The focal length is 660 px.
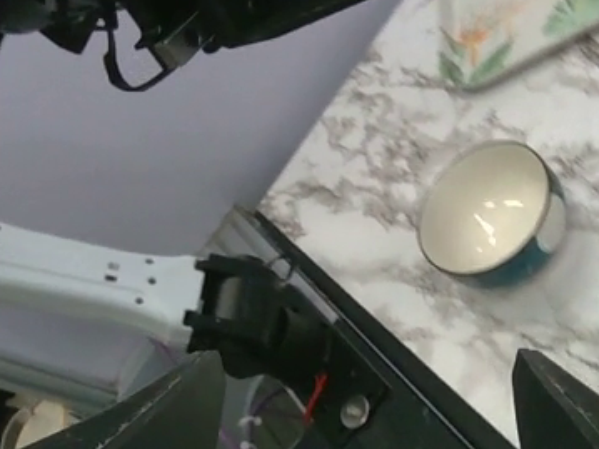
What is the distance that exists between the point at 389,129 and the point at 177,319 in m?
0.321

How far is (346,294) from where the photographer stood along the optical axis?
636 millimetres

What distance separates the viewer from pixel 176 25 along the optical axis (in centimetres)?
21.5

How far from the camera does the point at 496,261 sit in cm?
45.1

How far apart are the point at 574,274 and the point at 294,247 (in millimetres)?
339

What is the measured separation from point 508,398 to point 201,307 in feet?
0.800

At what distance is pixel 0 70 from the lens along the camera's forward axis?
68.7 cm

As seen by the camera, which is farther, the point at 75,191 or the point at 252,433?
the point at 75,191

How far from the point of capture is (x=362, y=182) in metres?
0.695

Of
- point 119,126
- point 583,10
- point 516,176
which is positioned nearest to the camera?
point 516,176

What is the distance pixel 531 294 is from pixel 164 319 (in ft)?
0.919

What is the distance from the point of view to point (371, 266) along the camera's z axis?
24.77 inches

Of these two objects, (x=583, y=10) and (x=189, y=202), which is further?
(x=189, y=202)

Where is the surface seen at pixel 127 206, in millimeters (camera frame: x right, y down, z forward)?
(-195, -19, 796)

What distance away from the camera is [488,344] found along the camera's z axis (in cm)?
49.1

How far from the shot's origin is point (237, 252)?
2.634 feet

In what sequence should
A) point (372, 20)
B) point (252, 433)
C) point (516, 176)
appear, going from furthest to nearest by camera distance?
1. point (372, 20)
2. point (252, 433)
3. point (516, 176)

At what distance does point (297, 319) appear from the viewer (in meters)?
0.587

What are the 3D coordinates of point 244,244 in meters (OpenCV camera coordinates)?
(-0.063, 0.025, 0.801)

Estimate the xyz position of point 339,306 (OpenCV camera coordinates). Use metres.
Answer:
(0.040, 0.080, 0.635)

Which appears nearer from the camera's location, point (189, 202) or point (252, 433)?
point (252, 433)

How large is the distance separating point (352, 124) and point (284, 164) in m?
0.137
